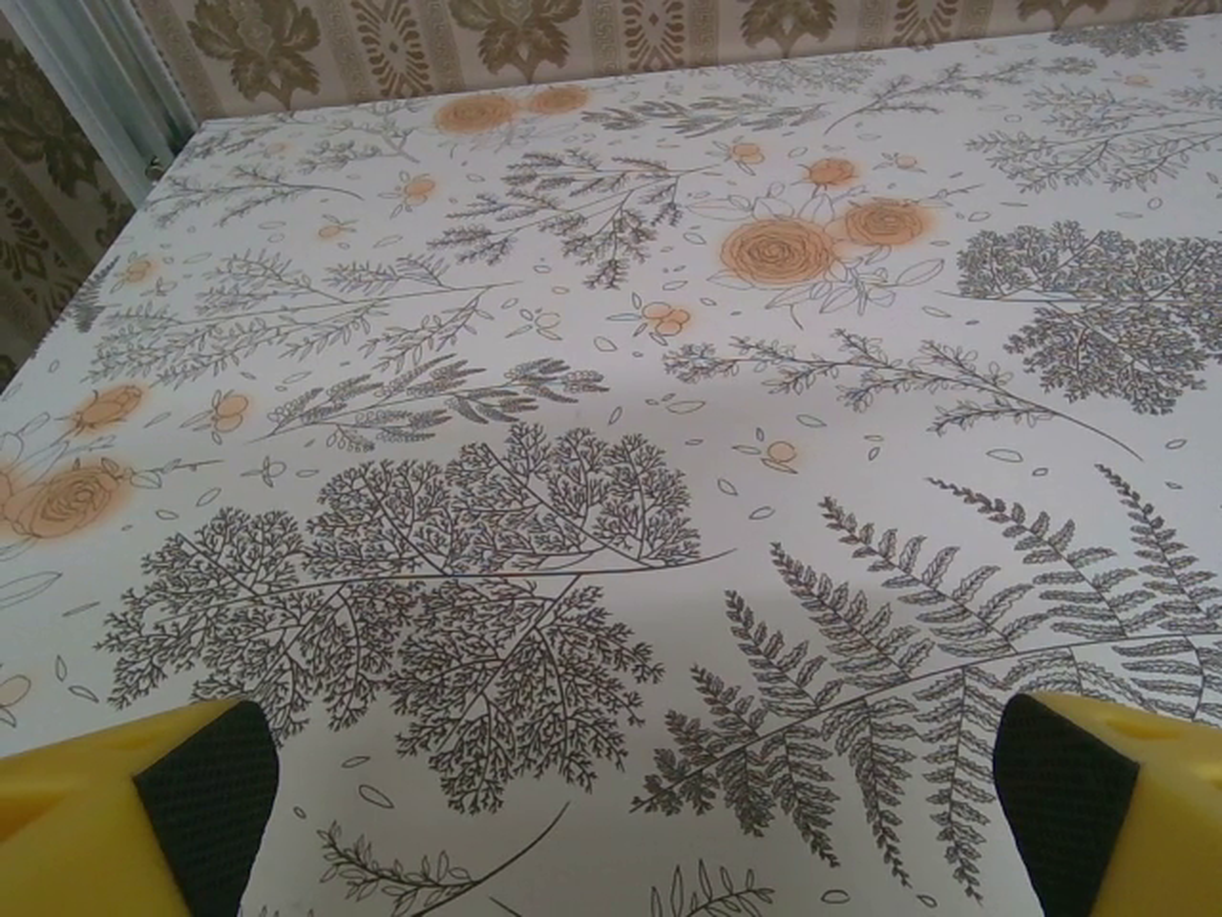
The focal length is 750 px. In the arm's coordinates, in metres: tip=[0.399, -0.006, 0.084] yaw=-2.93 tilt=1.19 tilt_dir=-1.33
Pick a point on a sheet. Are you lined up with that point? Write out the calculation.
Sheet: pixel (634, 459)
Where the gripper would land if it went straight down: (664, 871)
Error right in the image: about -0.003 m
Error up in the image: about 0.105 m
Image right, in the arm's axes = (cos(yaw), sin(yaw)) = (cos(-2.93), sin(-2.93)) = (-0.978, -0.210)
Image up, in the arm's axes = (-sin(yaw), cos(yaw)) = (0.210, -0.978)
Move = error right * image right + error up * image up = -0.003 * (-0.978, -0.210) + 0.105 * (0.210, -0.978) = (0.025, -0.102) m
New position = tip + move = (0.399, -0.006) + (0.025, -0.102) = (0.424, -0.108) m
Distance to move = sqrt(0.025^2 + (-0.102)^2) = 0.105 m
Lined up (within 0.02 m)? 0.105 >= 0.02, so no
